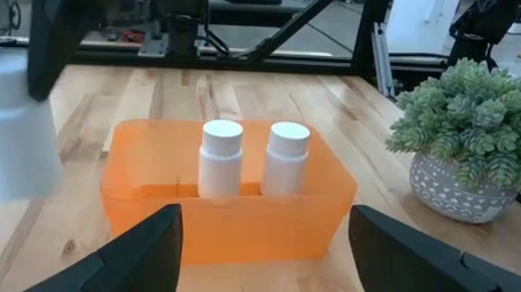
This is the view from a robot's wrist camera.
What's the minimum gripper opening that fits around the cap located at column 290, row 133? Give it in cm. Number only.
3.3
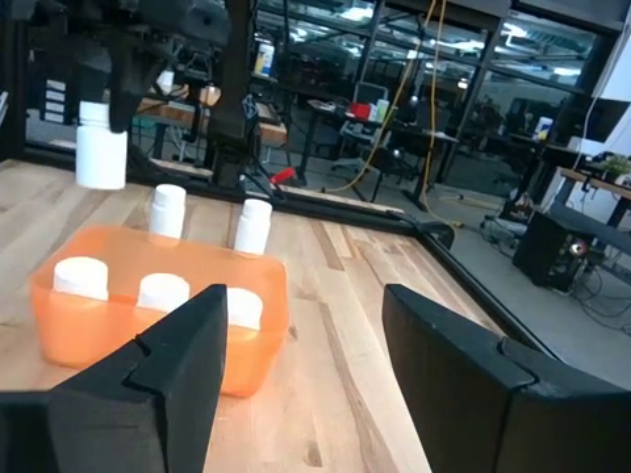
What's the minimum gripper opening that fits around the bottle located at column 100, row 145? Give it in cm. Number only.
4.1
